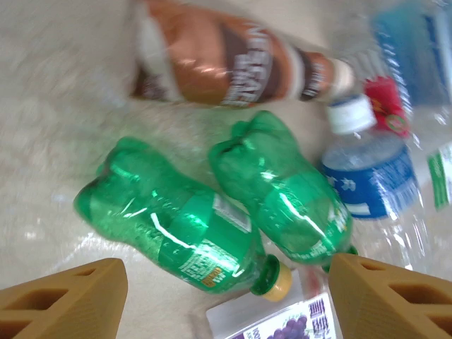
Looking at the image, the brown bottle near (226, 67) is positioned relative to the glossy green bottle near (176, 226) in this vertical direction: up.
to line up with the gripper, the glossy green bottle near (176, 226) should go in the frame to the right.
